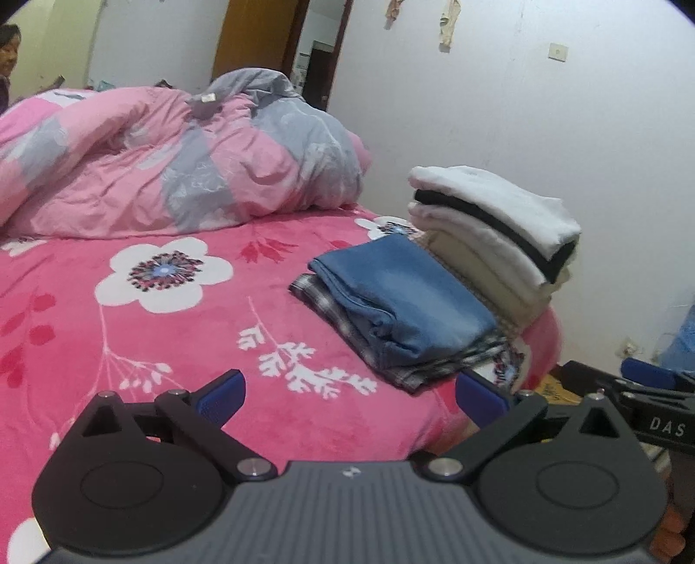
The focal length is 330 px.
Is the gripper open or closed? It is open.
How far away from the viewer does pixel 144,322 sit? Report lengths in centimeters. 37.5
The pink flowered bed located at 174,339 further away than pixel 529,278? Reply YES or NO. NO
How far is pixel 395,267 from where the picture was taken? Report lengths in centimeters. 50.3
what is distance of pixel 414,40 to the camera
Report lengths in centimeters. 138.9
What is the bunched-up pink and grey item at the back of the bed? It is a quilt or comforter.
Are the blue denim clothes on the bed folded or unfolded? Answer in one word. Folded
